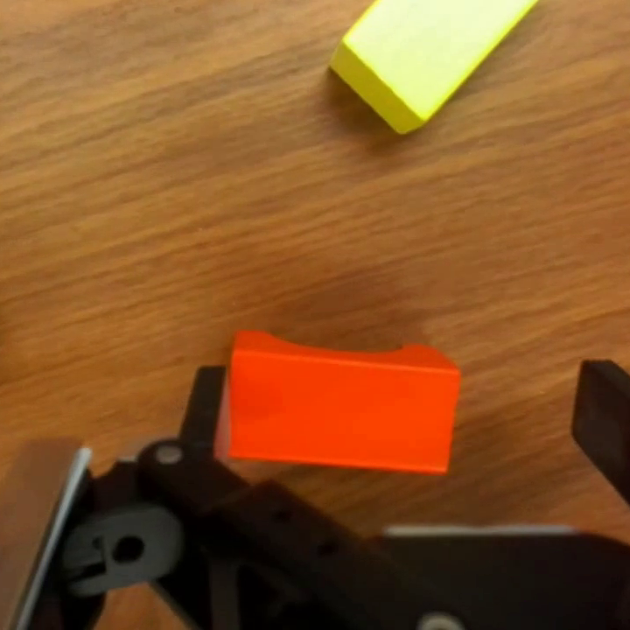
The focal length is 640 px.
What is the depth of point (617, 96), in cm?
18.4
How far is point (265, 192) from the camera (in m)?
0.19
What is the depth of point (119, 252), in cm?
18.8
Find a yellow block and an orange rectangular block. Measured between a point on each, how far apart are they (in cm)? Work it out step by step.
Yellow block: at (419, 42), depth ≈ 15.3 cm
Orange rectangular block: at (329, 408), depth ≈ 16.5 cm
Gap across the image ≈ 9.1 cm
Depth gap = 16.5 - 15.3 = 1.2 cm
Straight-line distance = √(gap across the image² + depth gap²) = √(9.1² + 1.2²) = 9.2 cm
